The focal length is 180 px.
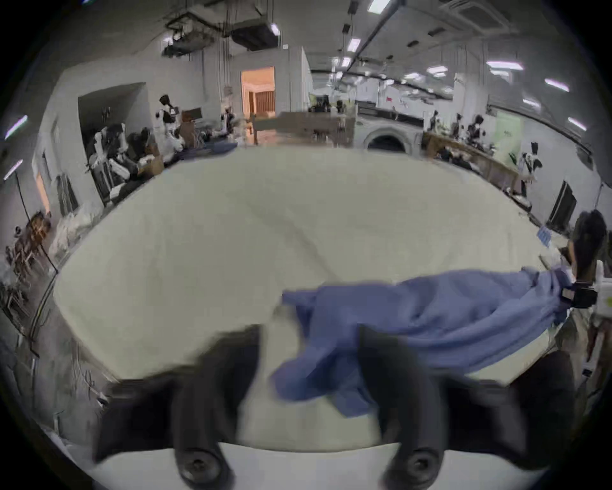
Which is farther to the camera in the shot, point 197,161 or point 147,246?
point 197,161

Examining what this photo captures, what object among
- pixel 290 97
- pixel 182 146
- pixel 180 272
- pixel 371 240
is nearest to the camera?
pixel 180 272

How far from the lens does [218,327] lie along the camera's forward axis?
178 millimetres

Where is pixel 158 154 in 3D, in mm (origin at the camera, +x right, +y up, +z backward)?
(-3449, 2117, -2957)

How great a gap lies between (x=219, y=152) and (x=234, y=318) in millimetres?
870

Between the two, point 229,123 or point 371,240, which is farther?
point 229,123

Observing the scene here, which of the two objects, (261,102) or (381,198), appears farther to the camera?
(261,102)

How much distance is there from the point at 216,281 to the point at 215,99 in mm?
6226

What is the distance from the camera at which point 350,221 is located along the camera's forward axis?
1.091 feet

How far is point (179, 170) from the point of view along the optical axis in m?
0.631

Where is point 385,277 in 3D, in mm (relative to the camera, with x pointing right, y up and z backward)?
(108, -44, -233)

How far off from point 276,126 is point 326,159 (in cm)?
97.6

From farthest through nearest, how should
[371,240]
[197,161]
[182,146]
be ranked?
[182,146], [197,161], [371,240]

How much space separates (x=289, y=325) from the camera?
0.603 feet

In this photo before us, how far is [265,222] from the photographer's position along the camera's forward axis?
1.065ft

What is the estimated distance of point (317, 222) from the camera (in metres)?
0.325

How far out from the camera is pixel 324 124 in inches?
50.19

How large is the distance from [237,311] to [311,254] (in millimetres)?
131

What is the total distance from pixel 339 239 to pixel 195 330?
9.59 inches

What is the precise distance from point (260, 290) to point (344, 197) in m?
0.290

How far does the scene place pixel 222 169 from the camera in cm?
58.2

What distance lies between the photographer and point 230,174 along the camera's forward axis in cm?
52.6

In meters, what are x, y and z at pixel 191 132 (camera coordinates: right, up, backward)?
(-2.597, 2.560, -3.054)
